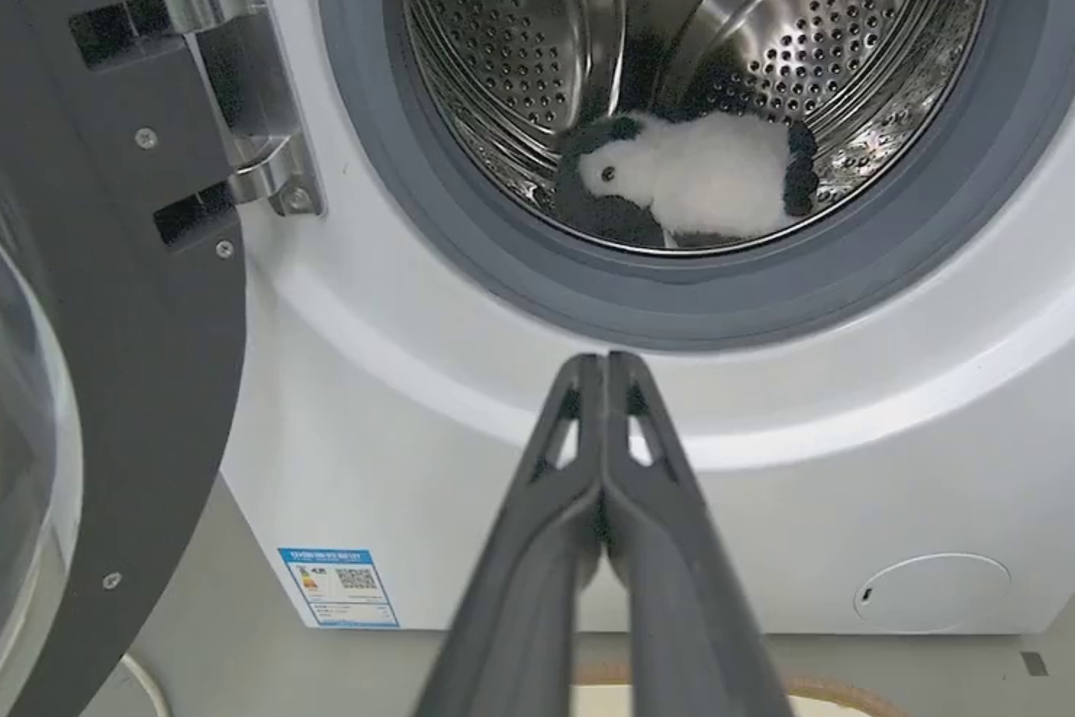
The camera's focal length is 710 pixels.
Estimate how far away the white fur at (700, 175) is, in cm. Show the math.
Actual size ≈ 16.3 cm
Opposite edges: (581, 175), (785, 175)
Apparent size = 785 - 581 = 204 px
Distance = focal length * actual size / apparent size = 710 * 16.3 / 204 = 56.7 cm
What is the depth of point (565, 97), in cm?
59.2
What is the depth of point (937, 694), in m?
0.559
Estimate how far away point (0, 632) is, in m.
0.211
